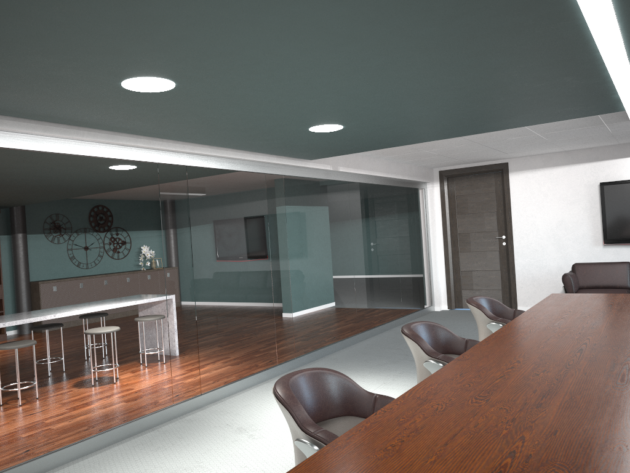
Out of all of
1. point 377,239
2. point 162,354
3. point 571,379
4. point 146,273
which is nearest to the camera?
point 571,379

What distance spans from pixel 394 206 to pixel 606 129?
8.80ft

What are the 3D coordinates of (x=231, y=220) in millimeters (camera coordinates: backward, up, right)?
(-4646, 134, -715)

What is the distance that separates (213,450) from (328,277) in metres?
2.82

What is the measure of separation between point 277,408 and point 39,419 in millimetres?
1856

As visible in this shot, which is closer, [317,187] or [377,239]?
[317,187]

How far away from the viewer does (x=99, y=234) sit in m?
10.2

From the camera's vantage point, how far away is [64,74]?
2.35m

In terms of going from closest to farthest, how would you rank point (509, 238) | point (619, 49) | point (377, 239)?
point (619, 49), point (377, 239), point (509, 238)

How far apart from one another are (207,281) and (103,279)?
6.17 meters

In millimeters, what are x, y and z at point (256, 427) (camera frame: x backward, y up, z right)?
(-3691, -1292, -393)

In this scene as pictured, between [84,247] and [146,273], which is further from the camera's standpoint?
[146,273]

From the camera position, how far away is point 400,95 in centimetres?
310

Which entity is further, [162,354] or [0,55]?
[162,354]

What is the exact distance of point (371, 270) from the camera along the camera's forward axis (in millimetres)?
6740

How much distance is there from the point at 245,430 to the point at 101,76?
2.40 meters

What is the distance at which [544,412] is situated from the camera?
5.24ft

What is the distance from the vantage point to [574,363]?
213cm

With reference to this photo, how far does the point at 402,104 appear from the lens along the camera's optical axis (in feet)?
10.9

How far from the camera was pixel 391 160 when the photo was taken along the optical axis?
7.17m

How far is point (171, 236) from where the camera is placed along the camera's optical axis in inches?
161

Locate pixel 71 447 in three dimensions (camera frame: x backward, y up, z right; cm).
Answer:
(-331, -128, -148)

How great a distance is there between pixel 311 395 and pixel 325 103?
70.4 inches
